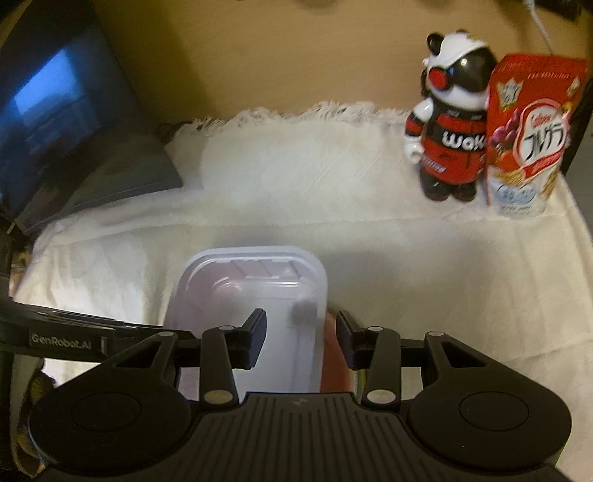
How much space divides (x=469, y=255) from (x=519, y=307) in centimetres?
10.0

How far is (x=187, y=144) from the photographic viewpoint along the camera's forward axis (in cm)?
41.4

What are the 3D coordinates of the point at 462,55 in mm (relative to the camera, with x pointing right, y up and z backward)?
(163, 193, -188)

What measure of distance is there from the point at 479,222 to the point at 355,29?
32.0cm

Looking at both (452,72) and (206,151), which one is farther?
(206,151)

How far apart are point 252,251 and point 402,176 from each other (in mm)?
315

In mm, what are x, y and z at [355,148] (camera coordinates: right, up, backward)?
(85, 152, -392)

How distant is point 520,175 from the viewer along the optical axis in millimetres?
254

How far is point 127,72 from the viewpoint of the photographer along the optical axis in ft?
1.11

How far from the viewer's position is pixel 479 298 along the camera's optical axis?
0.934 feet

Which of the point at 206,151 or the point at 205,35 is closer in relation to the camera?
the point at 205,35

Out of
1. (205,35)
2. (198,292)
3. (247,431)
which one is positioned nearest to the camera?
(247,431)

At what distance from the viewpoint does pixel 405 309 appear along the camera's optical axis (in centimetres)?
30.5

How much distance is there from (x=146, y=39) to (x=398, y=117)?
1.388ft

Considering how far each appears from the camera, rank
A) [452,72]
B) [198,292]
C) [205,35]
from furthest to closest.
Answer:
[205,35]
[452,72]
[198,292]

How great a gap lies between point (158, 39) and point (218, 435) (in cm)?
48.5

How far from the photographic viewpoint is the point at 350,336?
0.10m

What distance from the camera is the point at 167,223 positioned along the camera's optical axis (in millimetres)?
423

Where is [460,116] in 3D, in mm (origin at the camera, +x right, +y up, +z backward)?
(181, 148, -244)

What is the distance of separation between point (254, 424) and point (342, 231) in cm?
34.4

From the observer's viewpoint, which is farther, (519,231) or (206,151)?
(206,151)

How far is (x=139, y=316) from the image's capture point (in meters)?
0.36

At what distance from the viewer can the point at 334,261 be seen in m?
0.36
